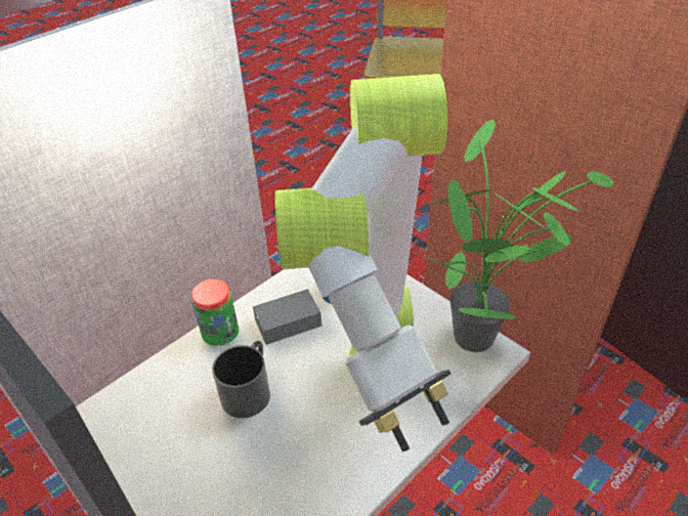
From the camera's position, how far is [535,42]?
1.216 meters

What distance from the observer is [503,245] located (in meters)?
1.021

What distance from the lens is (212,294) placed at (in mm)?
1122

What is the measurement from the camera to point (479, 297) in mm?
1102

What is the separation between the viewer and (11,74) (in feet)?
3.478

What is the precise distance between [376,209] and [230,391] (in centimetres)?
42.8

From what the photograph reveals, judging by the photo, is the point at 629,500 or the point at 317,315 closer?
the point at 317,315

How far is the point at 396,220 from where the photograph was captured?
0.787 meters

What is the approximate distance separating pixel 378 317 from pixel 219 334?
574 mm

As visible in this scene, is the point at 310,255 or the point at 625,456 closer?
the point at 310,255

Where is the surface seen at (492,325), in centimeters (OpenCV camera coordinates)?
(25.9, 11.7, 108.2)

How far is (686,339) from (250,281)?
4.315 ft

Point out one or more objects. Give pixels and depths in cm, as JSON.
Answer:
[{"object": "box", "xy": [287, 316], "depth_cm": 117.8}, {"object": "mug", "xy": [242, 372], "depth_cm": 111.2}, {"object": "jar", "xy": [215, 312], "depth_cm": 111.5}]

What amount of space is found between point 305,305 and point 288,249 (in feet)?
1.832

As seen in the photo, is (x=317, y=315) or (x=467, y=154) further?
(x=317, y=315)

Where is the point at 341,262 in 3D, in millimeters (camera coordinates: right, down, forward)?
(-3, 5, 650)

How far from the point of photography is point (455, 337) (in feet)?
3.824

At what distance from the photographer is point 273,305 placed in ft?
3.938
